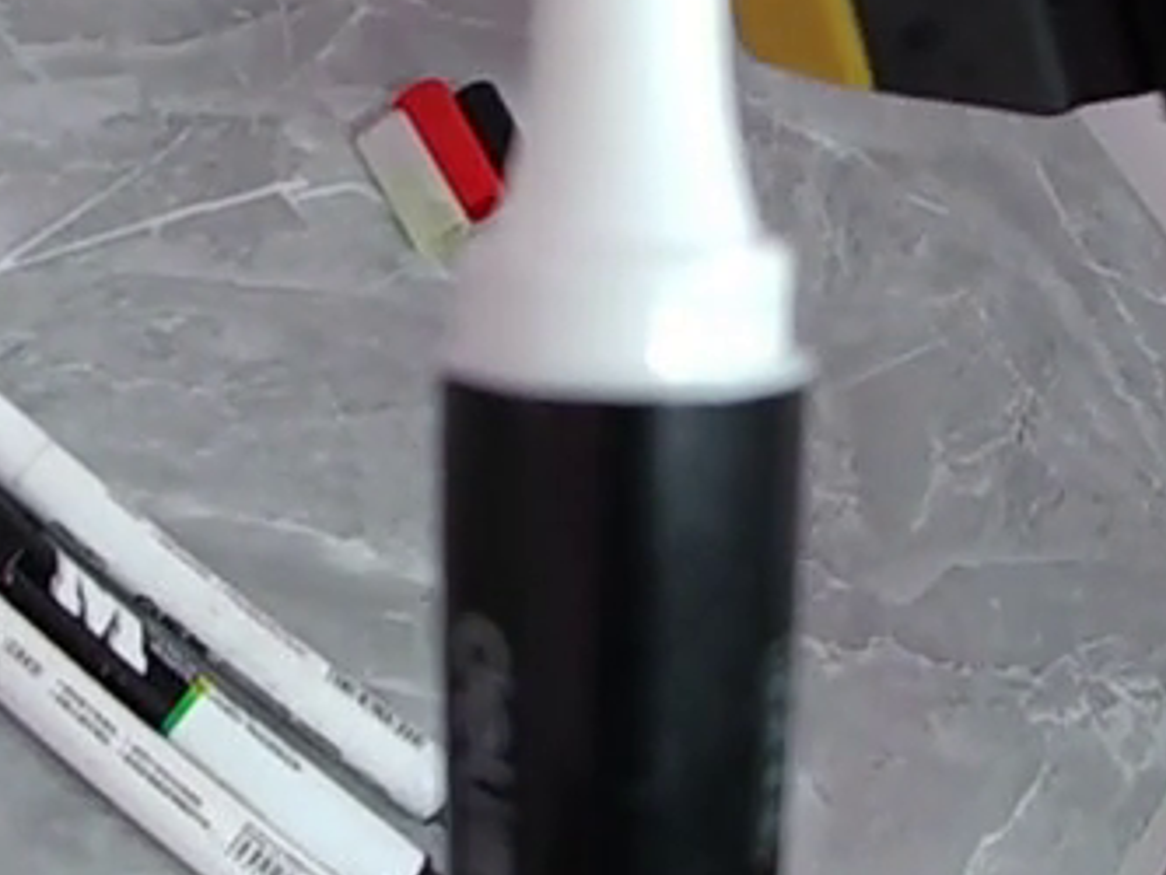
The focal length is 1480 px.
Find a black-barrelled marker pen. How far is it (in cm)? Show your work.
Position in the image: (621, 407)
Edge pixels: (443, 532), (797, 552)
Apparent span = √((797 - 443)² + (552 - 532)²) = 355 px
True span ≈ 1.3 cm
Depth = focal length · true span / apparent span = 1480 · 1.3 / 355 = 5.4 cm
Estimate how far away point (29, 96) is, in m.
0.333
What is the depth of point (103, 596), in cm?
27.1
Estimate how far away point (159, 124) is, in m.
0.351
